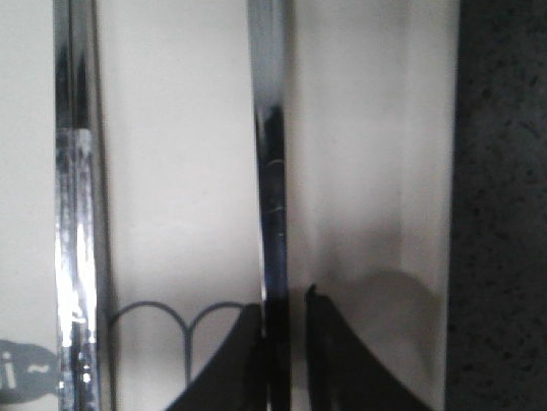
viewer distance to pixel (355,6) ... 119 millimetres
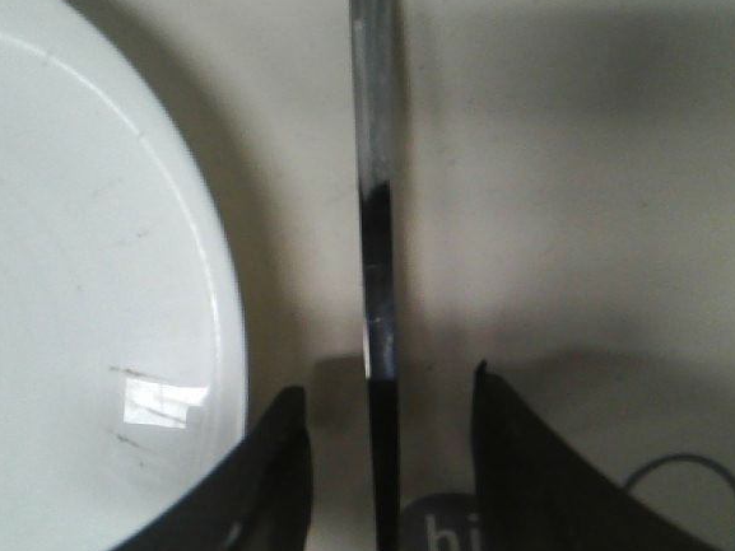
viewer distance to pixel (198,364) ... 133 millimetres
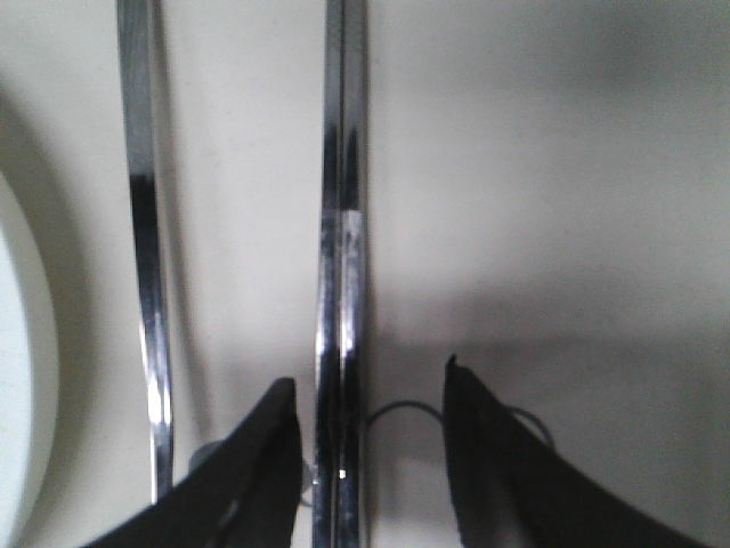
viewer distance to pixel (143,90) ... 140 millimetres
